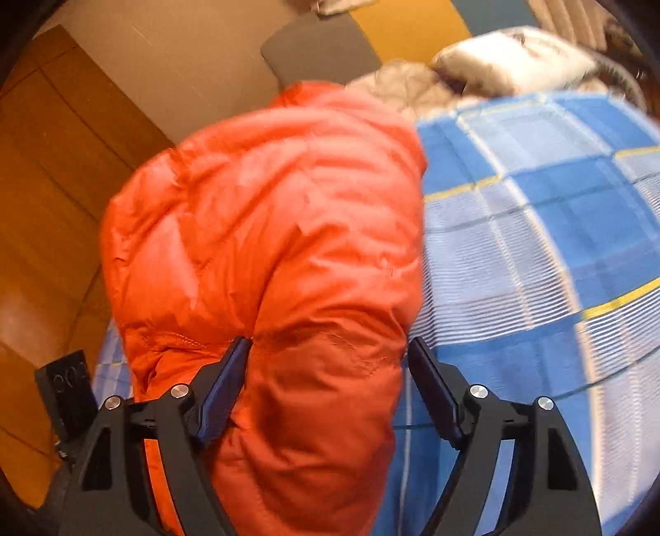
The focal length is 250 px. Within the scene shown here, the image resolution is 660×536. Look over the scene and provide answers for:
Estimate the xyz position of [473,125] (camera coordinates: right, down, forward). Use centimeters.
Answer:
(19.3, -20.2, 25.7)

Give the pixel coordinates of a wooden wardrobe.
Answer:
(49,198)

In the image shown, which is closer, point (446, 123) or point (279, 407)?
point (279, 407)

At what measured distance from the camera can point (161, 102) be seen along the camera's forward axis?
103.7 centimetres

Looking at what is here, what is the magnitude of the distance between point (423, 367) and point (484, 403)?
3.3cm

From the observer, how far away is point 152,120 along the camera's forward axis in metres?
1.134

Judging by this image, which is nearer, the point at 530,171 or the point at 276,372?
the point at 276,372

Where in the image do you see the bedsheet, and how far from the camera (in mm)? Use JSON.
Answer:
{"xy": [536, 256], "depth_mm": 144}

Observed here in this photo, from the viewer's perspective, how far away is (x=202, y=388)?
72 millimetres

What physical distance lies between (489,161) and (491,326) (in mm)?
184

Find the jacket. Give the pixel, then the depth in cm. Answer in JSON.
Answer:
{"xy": [267, 231], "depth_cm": 11.3}

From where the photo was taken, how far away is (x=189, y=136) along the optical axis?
4.190 feet

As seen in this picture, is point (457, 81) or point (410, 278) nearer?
point (410, 278)

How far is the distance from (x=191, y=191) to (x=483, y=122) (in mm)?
353

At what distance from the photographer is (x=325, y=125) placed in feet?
0.464

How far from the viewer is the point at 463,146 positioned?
246 millimetres

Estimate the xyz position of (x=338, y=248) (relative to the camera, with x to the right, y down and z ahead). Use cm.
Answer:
(0.3, -1.1, 10.3)

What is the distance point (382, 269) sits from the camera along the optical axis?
0.342 feet

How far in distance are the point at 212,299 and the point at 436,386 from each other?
0.359ft

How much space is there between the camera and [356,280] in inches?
3.85
